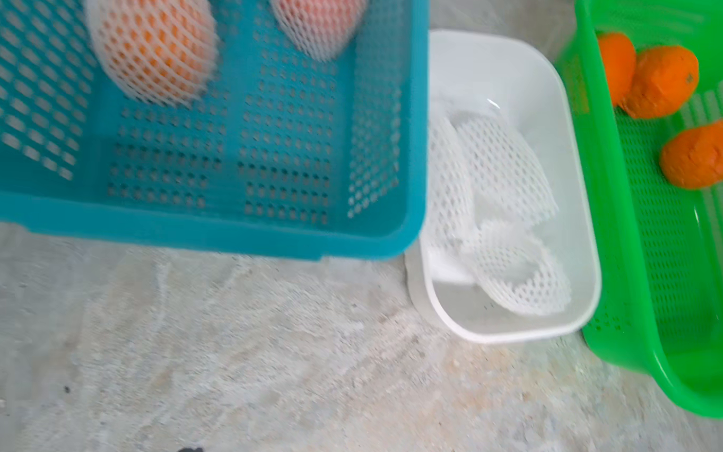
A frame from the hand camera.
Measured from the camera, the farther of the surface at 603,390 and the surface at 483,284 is the surface at 603,390.
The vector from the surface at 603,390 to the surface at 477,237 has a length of 0.22 meters.
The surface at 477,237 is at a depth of 0.27 meters.
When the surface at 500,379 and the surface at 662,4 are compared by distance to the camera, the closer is the surface at 500,379.
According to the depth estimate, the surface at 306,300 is 0.28 meters from the camera.
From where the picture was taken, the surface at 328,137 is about 0.32 meters away.
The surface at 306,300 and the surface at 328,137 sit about 0.14 meters from each other.
